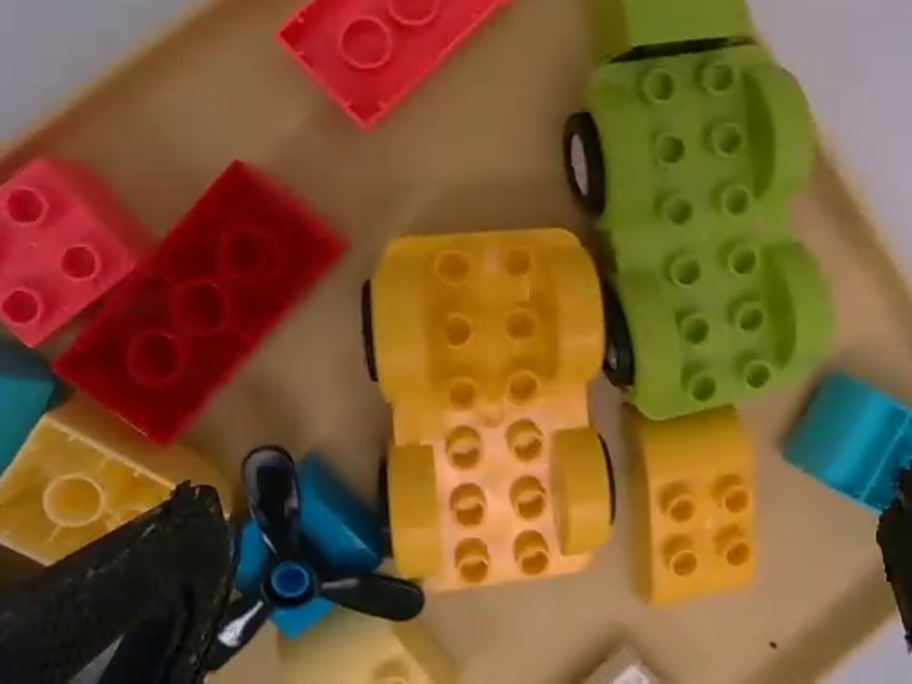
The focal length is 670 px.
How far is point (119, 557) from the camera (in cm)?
7.1
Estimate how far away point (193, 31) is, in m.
0.170
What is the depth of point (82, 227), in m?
0.156
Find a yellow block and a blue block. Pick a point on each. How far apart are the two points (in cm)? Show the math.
Yellow block: at (689, 461), depth ≈ 19.0 cm
Blue block: at (856, 436), depth ≈ 19.9 cm
Difference in the image plane ≈ 5.2 cm
Depth difference = 19.9 - 19.0 = 0.9 cm
Distance = √(difference in the image plane² + depth difference²) = √(5.2² + 0.9²) = 5.3 cm
